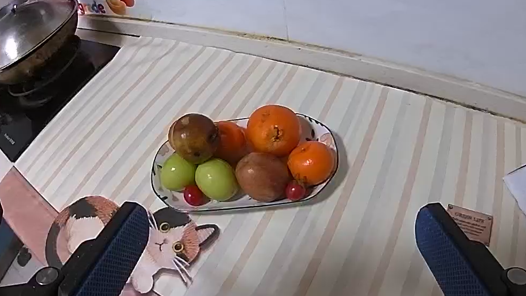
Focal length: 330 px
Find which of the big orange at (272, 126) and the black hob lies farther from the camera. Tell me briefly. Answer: Farther: the black hob
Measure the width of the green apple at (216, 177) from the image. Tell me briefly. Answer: 2 inches, roughly.
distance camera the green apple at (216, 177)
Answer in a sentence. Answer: That's 17 inches.
